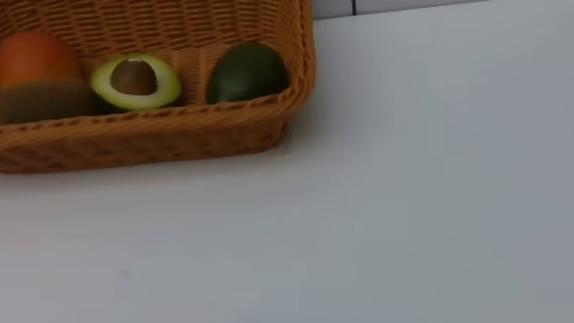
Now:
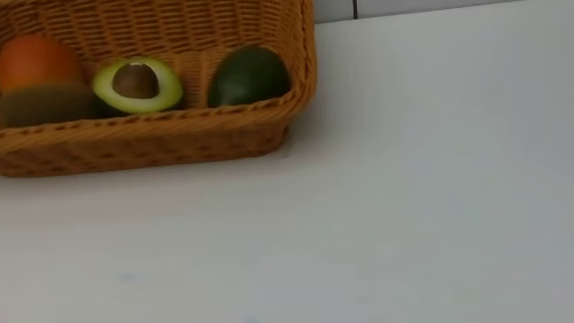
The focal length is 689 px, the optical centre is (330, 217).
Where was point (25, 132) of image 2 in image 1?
[24, 129]
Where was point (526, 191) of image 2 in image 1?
[525, 188]
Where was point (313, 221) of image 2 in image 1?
[312, 218]
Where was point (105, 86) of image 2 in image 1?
[103, 83]
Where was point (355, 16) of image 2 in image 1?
[354, 13]
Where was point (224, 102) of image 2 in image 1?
[222, 99]
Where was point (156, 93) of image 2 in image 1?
[155, 90]
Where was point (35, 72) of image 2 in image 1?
[32, 69]
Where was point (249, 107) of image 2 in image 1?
[248, 103]
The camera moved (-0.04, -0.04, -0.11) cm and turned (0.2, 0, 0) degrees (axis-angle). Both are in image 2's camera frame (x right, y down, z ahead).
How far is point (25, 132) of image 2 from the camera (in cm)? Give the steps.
Same point in image 1: (24, 129)
Lens distortion: small
Without the rotation = (24, 129) rotated by (-0.2, 0, 0) degrees = (24, 131)
Shift in x = 24 - 25 = -1 px, too small to triangulate
Depth by eye ≈ 47.7 cm
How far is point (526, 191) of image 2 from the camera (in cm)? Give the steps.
Same point in image 1: (525, 188)
Lens distortion: small
Without the rotation = (525, 188) rotated by (-0.2, 0, 0) degrees = (525, 190)
Shift in x = 525 - 526 = -1 px, too small to triangulate
Depth by eye ≈ 48.9 cm
